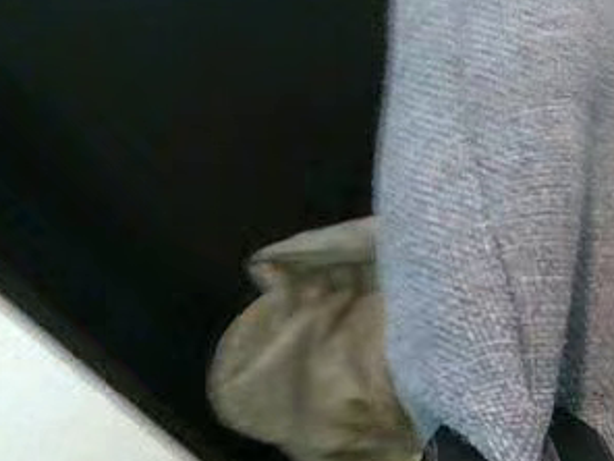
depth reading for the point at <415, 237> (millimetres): 106
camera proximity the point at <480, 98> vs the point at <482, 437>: point at <482, 437>
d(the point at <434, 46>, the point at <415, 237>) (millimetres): 30
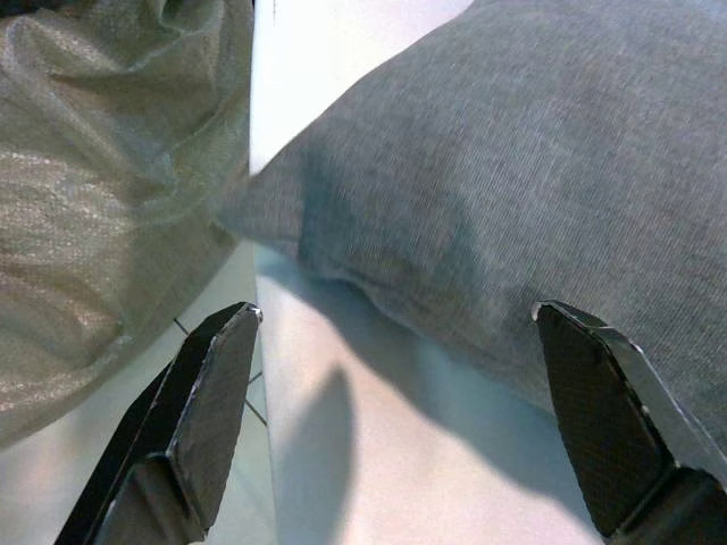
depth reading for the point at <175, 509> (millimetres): 72
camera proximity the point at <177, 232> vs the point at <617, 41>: point at <617, 41>
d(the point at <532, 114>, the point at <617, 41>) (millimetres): 40
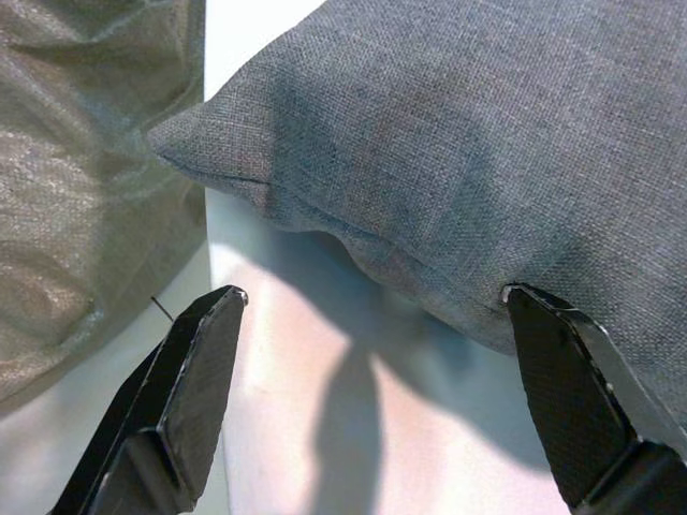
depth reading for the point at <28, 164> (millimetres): 309
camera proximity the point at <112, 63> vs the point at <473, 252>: point at <473, 252>
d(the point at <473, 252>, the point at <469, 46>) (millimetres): 53
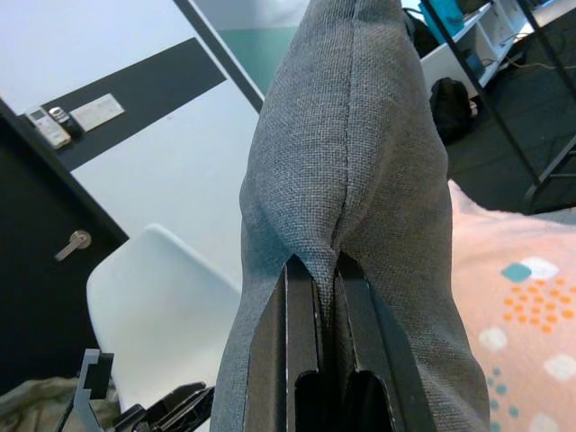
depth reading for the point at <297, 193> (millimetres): 101
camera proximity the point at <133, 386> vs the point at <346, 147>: point at <346, 147>
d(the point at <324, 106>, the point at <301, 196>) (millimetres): 30
